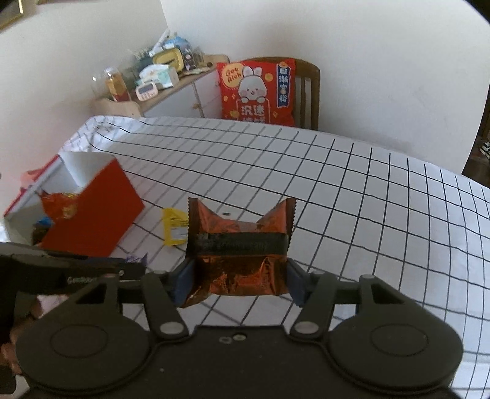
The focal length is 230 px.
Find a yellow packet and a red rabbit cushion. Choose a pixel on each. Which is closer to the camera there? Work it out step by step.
Yellow packet: at (176, 219), depth ≈ 27.7 cm
Red rabbit cushion: at (257, 92), depth ≈ 87.5 cm
Depths: 27.7 < 87.5
Answer: yellow packet
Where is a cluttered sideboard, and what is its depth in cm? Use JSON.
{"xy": [194, 97], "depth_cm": 85.2}
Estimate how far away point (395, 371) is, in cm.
3.3
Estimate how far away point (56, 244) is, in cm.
21.9
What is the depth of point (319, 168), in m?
0.350
